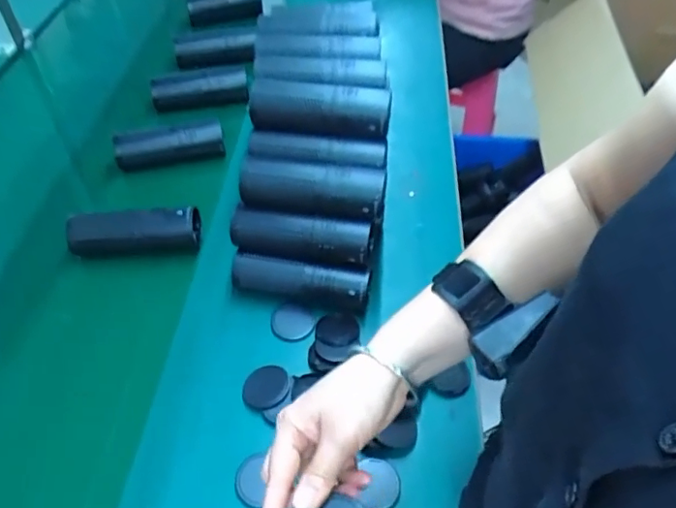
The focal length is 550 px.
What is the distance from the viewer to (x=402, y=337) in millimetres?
390

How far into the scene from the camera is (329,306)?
66.0 centimetres

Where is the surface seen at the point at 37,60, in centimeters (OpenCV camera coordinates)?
(-66.2, -42.6, 121.9)

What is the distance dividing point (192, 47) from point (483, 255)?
876 mm

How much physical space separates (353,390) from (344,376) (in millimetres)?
15

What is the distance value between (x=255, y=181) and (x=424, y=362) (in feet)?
1.030

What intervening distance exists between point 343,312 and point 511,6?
1.295 metres

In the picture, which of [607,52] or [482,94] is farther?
[482,94]

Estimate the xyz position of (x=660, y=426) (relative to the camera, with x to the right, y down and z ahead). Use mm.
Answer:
(103, 55, 177)

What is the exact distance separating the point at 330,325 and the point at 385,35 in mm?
761

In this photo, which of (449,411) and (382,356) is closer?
(382,356)

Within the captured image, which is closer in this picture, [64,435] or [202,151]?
[64,435]

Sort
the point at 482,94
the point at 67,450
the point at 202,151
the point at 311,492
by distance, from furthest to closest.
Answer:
the point at 482,94 → the point at 202,151 → the point at 67,450 → the point at 311,492

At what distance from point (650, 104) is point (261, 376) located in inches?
17.41

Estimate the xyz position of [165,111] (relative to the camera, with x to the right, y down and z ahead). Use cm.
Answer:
(-31.7, -26.2, 101.4)

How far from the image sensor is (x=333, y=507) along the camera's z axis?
365mm

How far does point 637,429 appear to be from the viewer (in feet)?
0.604

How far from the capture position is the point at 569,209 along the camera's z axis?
0.387 meters

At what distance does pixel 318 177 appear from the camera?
0.613 m

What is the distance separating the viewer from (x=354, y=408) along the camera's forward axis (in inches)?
14.52

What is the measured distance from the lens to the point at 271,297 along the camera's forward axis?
668 mm

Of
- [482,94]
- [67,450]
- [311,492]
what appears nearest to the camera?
[311,492]

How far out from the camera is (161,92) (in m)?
0.965
